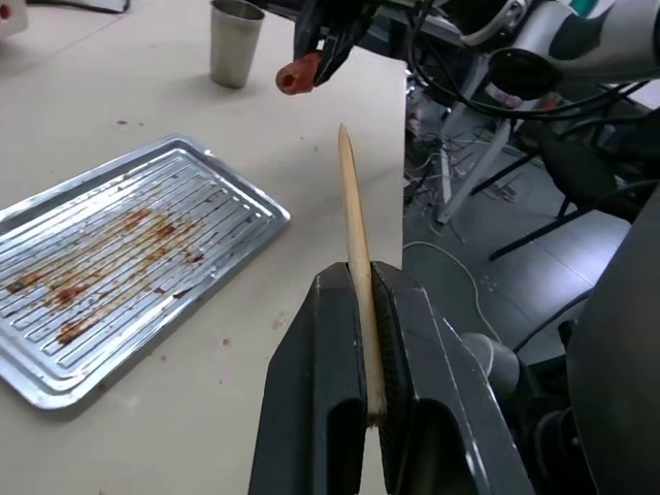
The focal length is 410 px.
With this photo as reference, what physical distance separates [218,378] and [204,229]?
12.1 centimetres

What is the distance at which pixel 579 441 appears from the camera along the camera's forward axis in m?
0.30

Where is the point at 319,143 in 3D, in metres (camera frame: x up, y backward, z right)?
(0.119, -0.452, -0.010)

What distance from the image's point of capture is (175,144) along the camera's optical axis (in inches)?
14.61

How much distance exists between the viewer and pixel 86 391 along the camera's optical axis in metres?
0.21

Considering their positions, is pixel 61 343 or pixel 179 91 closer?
pixel 61 343

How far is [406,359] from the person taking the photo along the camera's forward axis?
64 mm

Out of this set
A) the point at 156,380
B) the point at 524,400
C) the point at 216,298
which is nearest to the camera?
the point at 156,380

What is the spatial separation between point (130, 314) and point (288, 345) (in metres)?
0.21

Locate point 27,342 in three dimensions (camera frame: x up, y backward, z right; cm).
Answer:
(-5.0, -21.9, -16.4)

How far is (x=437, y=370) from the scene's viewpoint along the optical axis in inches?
2.47

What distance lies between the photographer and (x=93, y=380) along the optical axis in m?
0.21

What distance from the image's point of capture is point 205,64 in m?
0.49

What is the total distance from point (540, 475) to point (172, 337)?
1.027ft

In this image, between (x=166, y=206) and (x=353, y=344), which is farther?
(x=166, y=206)

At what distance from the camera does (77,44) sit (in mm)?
445

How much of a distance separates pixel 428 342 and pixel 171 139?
362 millimetres
